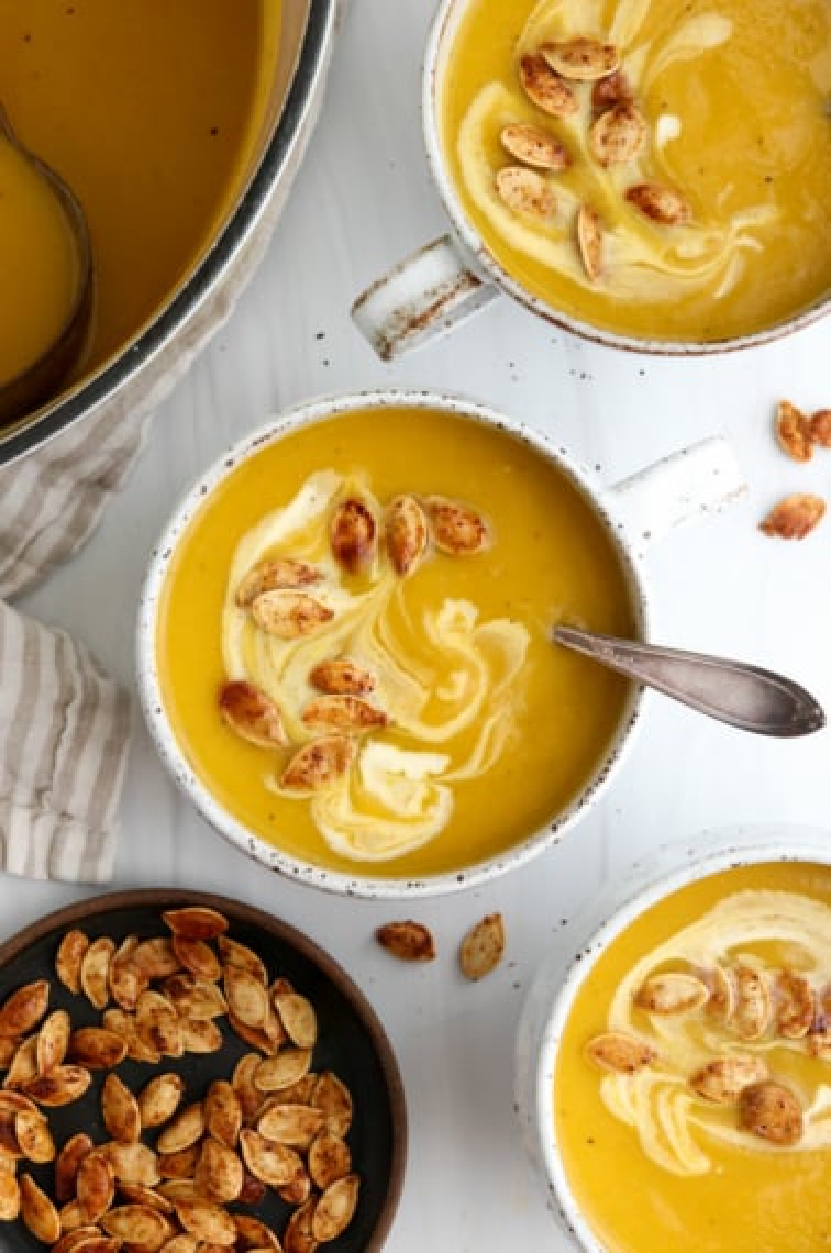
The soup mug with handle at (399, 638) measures 12 cm across.
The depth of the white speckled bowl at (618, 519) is 75 cm.
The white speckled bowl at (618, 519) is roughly 12 cm across.
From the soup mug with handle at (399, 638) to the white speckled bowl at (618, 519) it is 6 cm.
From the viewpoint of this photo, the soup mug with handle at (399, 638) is 76 cm away.
